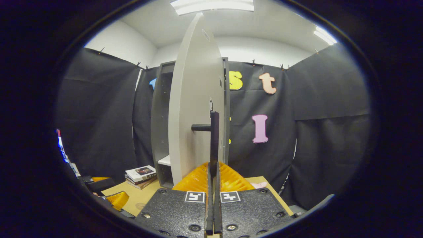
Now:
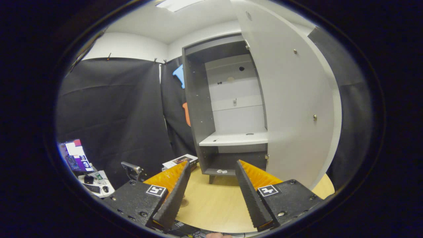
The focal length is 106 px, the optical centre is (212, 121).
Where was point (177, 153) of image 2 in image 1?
[141, 162]
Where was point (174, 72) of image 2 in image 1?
[151, 82]
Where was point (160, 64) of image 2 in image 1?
[141, 69]
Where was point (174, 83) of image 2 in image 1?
[148, 93]
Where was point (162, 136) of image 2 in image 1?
[128, 143]
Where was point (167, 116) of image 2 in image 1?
[134, 125]
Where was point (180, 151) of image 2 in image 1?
[143, 161]
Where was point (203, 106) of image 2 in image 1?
[166, 126]
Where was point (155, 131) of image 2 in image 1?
[122, 137]
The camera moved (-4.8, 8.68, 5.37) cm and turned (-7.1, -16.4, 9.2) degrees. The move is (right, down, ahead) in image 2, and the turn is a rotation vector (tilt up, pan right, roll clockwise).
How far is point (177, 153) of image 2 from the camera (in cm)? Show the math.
Same point in image 1: (141, 162)
Lens distortion: too large to triangulate
Depth ≈ 117.3 cm
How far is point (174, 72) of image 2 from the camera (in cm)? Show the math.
Same point in image 1: (151, 82)
Lens distortion: too large to triangulate
Depth ≈ 107.6 cm
